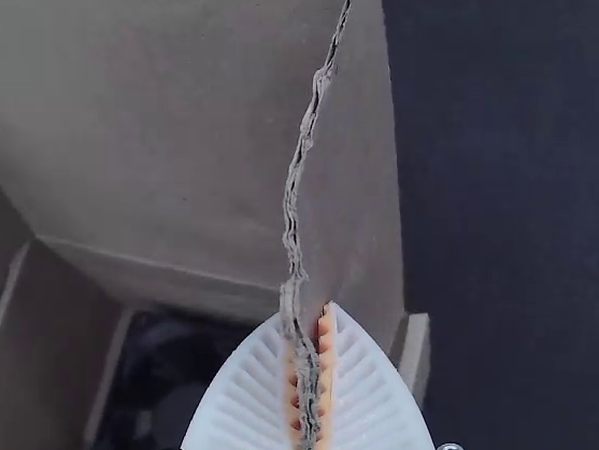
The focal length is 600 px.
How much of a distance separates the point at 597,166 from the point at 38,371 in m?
0.31

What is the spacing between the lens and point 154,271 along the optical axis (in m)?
0.25

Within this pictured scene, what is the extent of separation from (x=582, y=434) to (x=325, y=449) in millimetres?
188

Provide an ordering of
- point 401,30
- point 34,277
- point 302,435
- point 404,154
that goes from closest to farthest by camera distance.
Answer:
point 302,435, point 34,277, point 404,154, point 401,30

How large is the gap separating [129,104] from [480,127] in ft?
0.73

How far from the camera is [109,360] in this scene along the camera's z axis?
29.2 cm

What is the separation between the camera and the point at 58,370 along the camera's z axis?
25.7 centimetres

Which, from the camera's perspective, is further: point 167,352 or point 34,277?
point 167,352

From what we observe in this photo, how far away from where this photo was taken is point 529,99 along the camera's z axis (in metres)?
0.33

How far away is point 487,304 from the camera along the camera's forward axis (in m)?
0.28

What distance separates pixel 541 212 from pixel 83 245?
231 millimetres

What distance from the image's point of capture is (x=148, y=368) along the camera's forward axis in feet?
0.92

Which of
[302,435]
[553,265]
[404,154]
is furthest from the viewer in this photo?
[404,154]

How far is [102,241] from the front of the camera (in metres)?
0.24

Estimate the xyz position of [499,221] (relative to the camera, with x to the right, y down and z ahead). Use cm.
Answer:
(10.5, -0.2, 29.7)

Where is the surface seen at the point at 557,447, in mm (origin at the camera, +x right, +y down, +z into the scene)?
(121, 105, 236)

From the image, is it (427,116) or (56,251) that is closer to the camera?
(56,251)

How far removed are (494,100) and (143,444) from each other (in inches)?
10.85

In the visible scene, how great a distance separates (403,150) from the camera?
13.04 inches

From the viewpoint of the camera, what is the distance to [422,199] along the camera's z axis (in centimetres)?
31.4

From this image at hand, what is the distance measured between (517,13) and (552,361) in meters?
0.24

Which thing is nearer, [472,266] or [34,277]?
[34,277]

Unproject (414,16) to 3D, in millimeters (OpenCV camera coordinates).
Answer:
(79, -144, 381)
